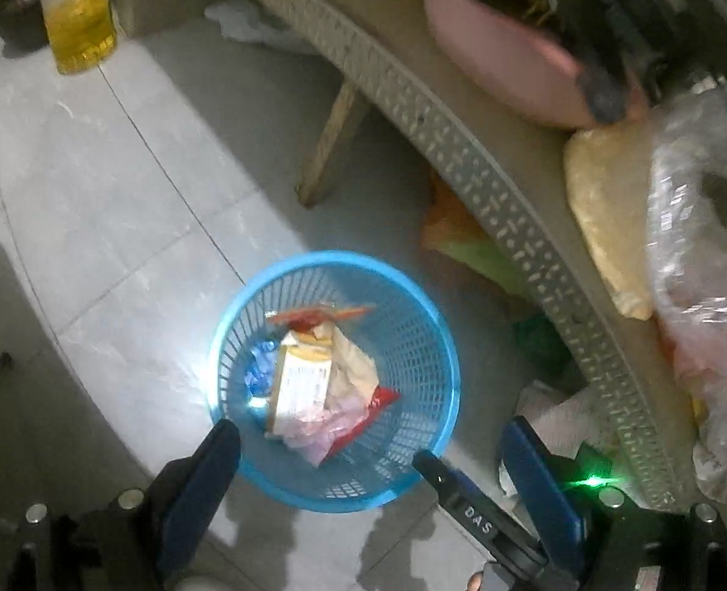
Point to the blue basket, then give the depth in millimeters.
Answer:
(435, 357), 395 millimeters

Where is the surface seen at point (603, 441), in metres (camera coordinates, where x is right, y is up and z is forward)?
(0.372, -0.219, 0.457)

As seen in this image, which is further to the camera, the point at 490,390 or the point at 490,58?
the point at 490,390

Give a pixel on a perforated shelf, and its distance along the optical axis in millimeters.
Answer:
(497, 181), 284 millimeters

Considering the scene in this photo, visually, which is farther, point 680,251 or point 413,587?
point 413,587

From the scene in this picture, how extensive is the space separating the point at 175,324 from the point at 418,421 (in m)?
0.369

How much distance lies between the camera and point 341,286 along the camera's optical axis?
16.30 inches

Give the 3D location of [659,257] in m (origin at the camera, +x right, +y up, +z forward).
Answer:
(0.129, 0.020, 0.126)

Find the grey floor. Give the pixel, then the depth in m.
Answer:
[86, 181], 0.503 m

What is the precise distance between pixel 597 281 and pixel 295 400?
0.362 metres

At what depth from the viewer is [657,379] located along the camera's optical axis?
0.921 feet

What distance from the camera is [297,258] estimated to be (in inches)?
13.89

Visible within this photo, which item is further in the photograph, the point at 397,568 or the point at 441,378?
the point at 397,568

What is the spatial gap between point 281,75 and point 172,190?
0.361 metres

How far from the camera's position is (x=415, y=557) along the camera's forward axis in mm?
506

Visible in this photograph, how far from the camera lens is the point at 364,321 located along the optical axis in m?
0.456

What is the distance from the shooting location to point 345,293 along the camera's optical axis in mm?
425

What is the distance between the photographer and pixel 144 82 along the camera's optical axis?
0.590m

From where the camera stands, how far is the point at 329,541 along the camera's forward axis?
18.75 inches

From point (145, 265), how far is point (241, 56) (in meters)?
0.525
